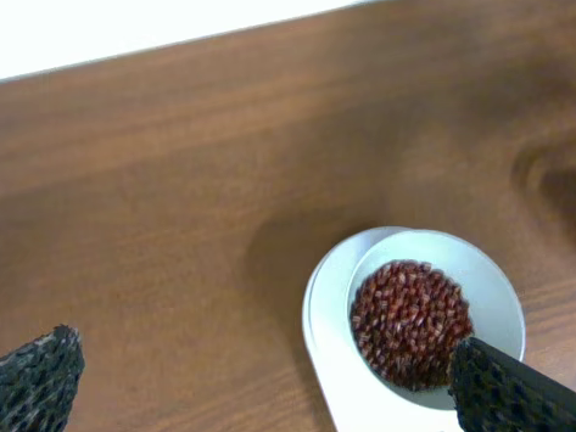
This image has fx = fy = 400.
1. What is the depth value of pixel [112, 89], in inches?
17.3 inches.
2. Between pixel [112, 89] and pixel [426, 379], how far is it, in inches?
16.7 inches.
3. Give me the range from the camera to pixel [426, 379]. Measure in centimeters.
28.7 centimeters.
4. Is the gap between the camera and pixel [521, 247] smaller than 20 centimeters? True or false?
False.
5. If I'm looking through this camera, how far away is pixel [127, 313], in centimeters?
34.0 centimeters.
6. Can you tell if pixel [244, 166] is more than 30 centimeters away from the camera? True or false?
True.
